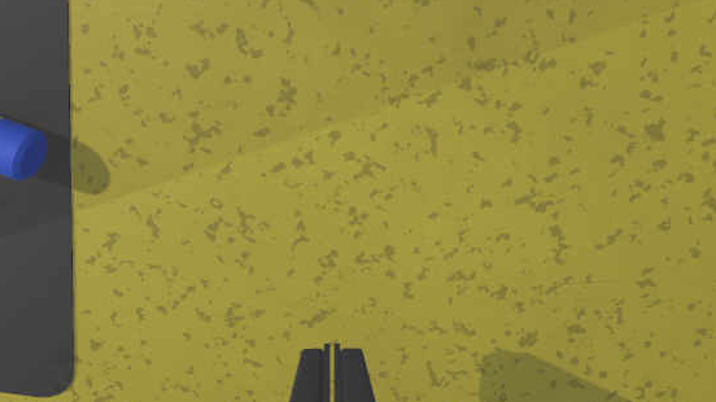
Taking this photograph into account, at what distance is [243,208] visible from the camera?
0.116 m

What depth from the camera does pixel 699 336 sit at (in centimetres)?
13.2

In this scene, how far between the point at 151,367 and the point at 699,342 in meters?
0.145

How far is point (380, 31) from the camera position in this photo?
0.103 meters

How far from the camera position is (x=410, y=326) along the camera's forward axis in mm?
128

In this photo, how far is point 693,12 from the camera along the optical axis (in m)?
0.103

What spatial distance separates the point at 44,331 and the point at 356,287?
8.2 cm

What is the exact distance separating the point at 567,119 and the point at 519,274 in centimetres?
3.9

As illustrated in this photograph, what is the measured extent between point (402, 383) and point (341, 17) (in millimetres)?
95

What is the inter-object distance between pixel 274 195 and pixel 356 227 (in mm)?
21

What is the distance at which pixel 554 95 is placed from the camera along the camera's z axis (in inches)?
4.27

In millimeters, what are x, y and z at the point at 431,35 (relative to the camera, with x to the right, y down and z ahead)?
(15, -35, 103)

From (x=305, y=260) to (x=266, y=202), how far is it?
1.7 centimetres

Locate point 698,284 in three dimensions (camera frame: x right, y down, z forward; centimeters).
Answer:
(8.5, 2.1, 12.6)

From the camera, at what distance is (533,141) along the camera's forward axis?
0.112m

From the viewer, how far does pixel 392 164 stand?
0.113m

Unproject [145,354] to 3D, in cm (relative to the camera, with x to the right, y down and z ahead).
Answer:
(-5.7, 4.1, 12.9)

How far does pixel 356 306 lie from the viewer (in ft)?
0.413
